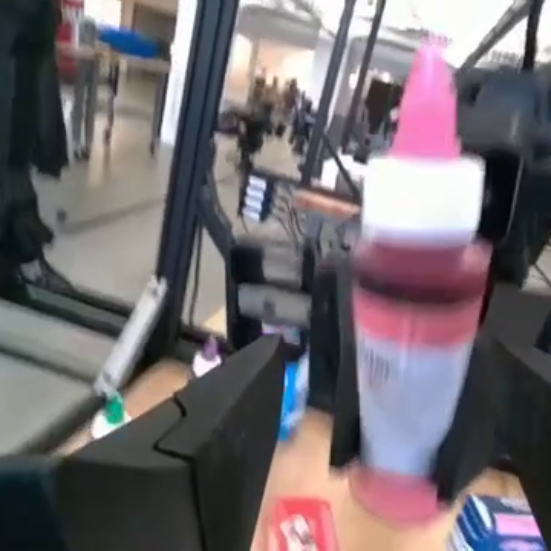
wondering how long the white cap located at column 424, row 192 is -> 2.8 centimetres.
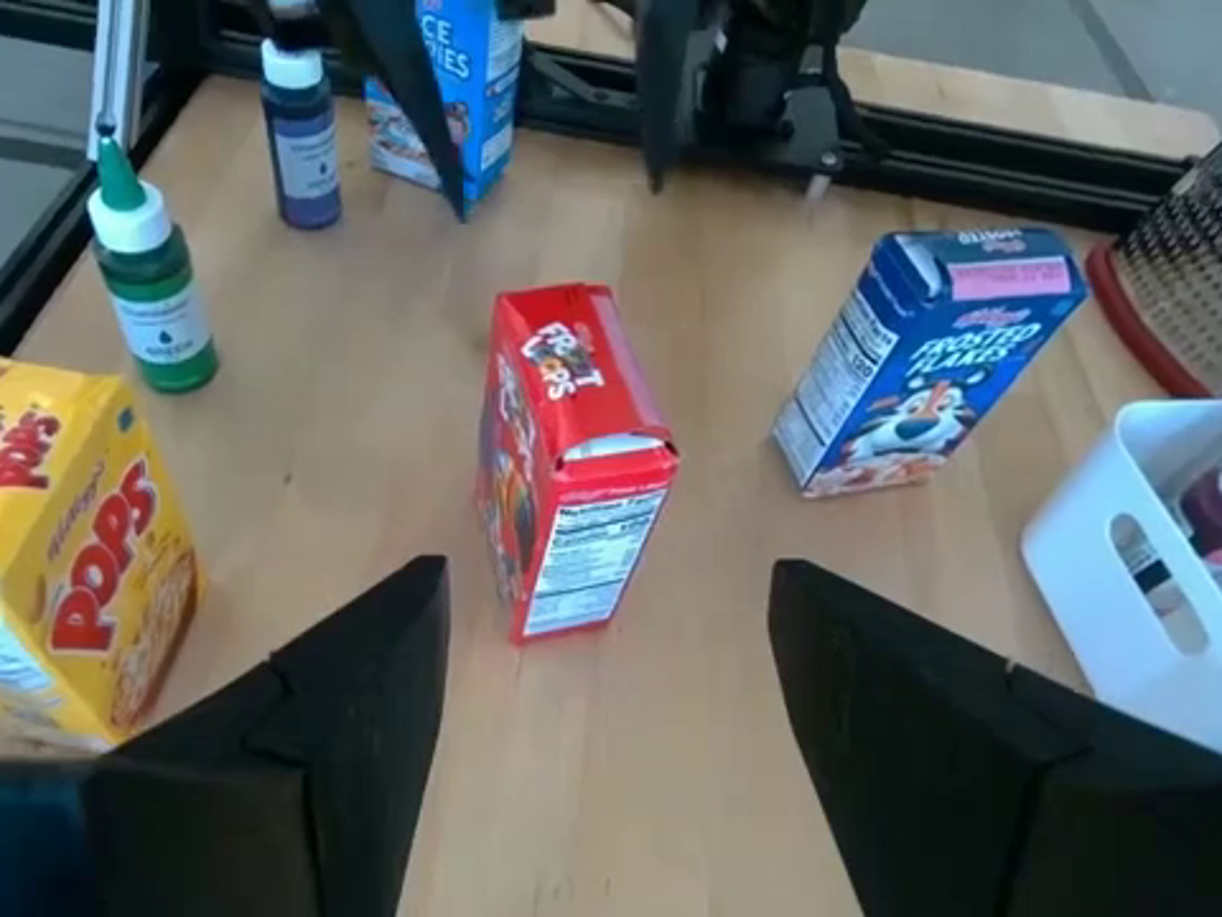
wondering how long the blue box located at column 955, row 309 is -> 13.4 centimetres.
